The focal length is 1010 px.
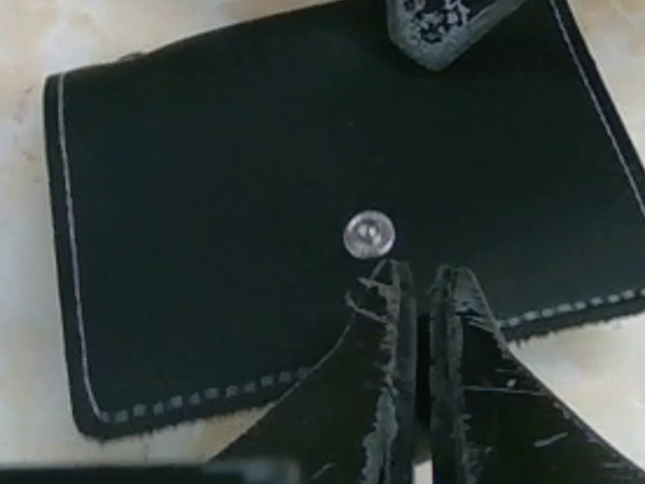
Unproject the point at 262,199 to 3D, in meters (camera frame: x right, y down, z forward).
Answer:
(-0.010, -0.008, 0.189)

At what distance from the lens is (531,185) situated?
0.18m

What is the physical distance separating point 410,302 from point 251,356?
0.06m

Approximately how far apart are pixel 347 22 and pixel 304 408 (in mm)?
121

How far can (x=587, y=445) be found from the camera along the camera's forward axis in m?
0.08

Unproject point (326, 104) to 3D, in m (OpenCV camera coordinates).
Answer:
(0.001, -0.027, 0.194)

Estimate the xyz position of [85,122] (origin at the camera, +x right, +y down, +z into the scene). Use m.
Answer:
(-0.045, -0.023, 0.198)

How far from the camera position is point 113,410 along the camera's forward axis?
0.18 meters

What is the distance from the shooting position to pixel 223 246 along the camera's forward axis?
0.19 meters

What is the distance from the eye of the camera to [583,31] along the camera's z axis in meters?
0.21

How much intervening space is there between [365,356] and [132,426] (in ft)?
0.27

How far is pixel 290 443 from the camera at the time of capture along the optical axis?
0.09 m

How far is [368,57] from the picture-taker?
19.7 cm

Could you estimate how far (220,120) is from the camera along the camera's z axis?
0.20 meters

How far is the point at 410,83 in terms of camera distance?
0.637 ft

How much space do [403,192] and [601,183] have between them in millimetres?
37

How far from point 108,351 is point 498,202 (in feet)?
0.24
